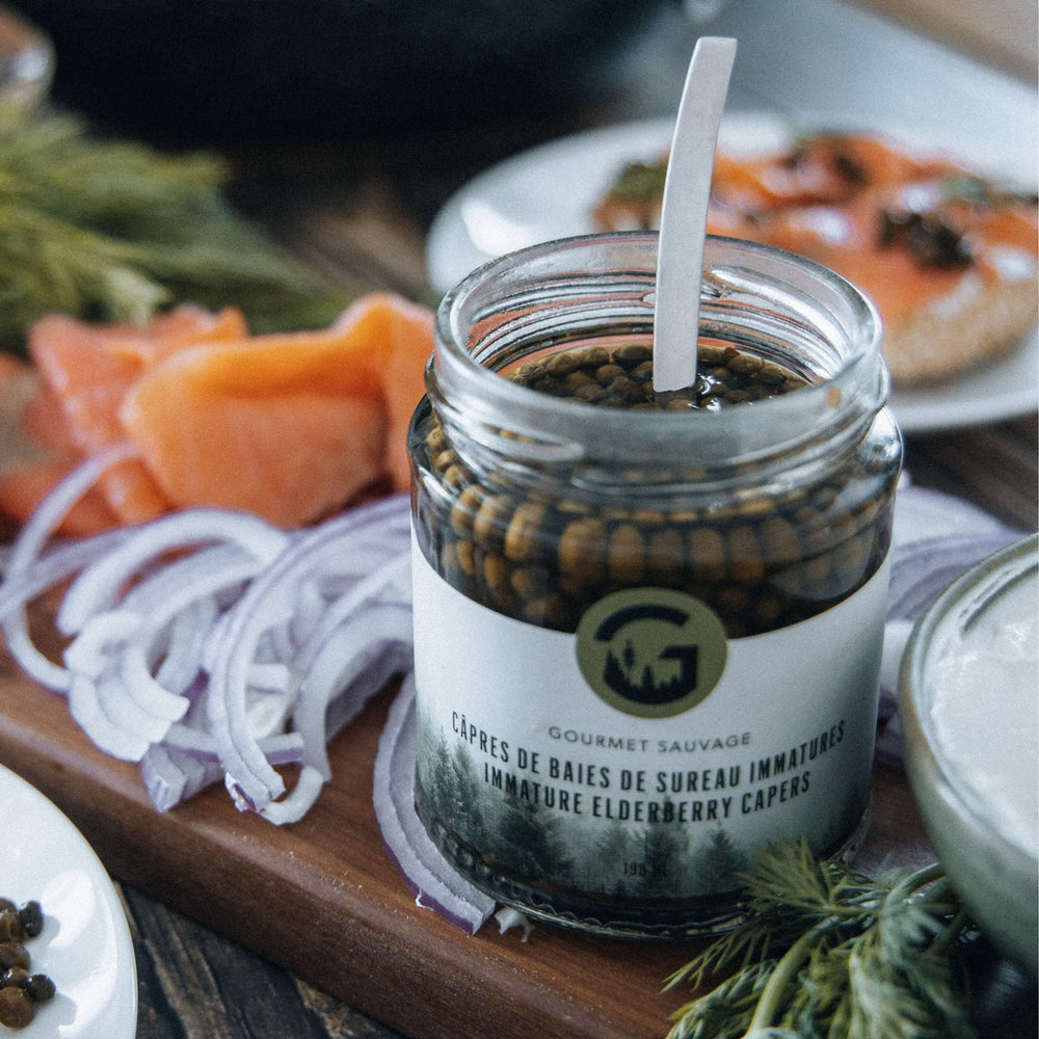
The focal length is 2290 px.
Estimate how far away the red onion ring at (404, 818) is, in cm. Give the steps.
Endpoints: (392, 703), (474, 933)
Physical size ≈ 3.9 cm
Size in pixels = √((474 - 392)² + (933 - 703)²) = 244 px
Distance from the camera = focal length · physical size / size in pixels = 2290 · 3.9 / 244 = 36.6 cm
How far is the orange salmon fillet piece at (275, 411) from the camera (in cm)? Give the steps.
Endpoints: (121, 425), (431, 336)
Physical size ≈ 6.5 cm
Size in pixels = √((431 - 121)² + (425 - 336)²) = 323 px
Distance from the camera = focal length · physical size / size in pixels = 2290 · 6.5 / 323 = 46.1 cm
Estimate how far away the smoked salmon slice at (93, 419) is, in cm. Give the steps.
Endpoints: (29, 336), (246, 336)
Physical size ≈ 4.6 cm
Size in pixels = 246 - 29 = 217 px
Distance from the camera = focal length · physical size / size in pixels = 2290 · 4.6 / 217 = 48.5 cm
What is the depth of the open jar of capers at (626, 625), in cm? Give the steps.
Endpoints: (643, 231), (643, 935)
Physical size ≈ 9.8 cm
Size in pixels = 935 - 231 = 704 px
Distance from the camera = focal length · physical size / size in pixels = 2290 · 9.8 / 704 = 31.9 cm
